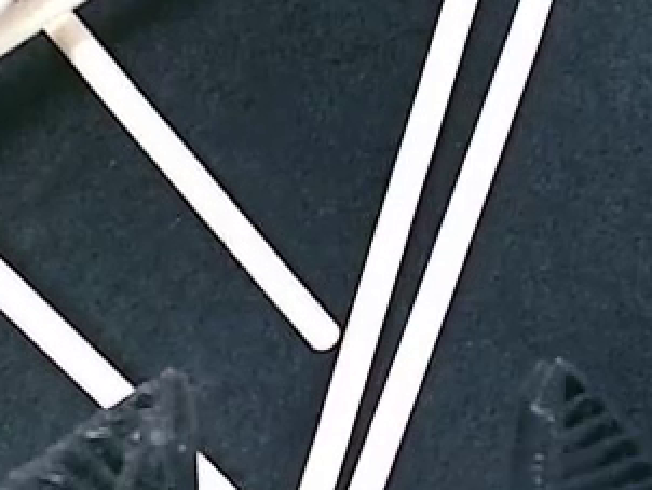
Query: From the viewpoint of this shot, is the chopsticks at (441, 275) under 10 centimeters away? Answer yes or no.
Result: no
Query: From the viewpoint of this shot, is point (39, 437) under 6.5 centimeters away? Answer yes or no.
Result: no
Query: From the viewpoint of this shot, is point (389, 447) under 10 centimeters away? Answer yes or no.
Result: no
